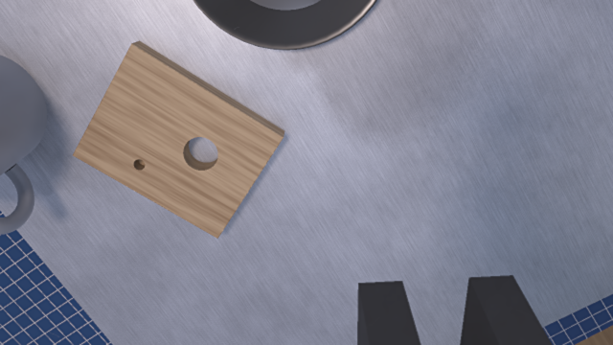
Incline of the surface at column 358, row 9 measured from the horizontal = 19 degrees
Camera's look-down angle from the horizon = 71 degrees
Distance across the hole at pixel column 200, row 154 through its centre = 2 cm
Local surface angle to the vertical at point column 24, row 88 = 4 degrees
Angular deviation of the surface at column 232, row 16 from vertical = 71 degrees
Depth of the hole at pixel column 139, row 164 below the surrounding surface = 1 cm
